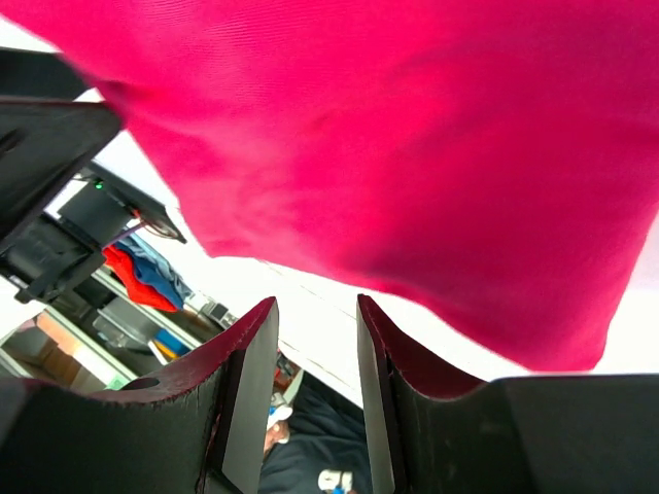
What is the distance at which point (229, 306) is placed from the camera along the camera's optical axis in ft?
2.69

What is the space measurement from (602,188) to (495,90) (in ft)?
0.10

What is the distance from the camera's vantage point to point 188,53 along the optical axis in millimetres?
116

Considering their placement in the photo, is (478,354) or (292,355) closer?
(478,354)

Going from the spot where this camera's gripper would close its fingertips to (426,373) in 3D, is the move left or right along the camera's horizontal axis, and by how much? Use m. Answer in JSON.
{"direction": "right", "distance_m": 0.023}

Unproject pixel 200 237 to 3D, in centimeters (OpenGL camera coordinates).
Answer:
(-6.9, 0.7, -21.4)

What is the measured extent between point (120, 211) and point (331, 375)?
1.614 ft

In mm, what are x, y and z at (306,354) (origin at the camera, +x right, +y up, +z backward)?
(-47, -197, -767)

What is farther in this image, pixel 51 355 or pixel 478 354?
pixel 51 355

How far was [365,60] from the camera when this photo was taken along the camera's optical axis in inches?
3.37

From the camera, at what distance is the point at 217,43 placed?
0.11 m

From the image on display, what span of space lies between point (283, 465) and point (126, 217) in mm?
822

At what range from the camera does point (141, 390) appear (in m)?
0.07

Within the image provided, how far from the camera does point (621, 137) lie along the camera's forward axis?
75 millimetres

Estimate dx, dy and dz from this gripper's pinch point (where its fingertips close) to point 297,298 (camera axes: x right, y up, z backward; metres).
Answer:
(-0.029, -0.030, -0.259)

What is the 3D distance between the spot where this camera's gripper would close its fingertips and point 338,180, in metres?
0.05

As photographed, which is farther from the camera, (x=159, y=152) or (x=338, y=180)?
(x=159, y=152)

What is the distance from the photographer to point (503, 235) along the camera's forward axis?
0.337ft

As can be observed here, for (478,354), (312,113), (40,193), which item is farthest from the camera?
(478,354)

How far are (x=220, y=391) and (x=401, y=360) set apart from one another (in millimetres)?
37

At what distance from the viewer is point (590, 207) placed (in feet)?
0.28

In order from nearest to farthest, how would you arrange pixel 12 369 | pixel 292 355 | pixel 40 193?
pixel 40 193, pixel 292 355, pixel 12 369

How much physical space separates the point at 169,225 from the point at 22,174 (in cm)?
31.9

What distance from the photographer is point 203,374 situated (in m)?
0.08

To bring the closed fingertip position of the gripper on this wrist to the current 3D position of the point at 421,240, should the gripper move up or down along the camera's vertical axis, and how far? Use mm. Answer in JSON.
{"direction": "up", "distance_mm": 22}

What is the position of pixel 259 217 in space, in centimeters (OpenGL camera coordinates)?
(-3.1, 1.4, -17.5)

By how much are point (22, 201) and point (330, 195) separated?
13.1 cm
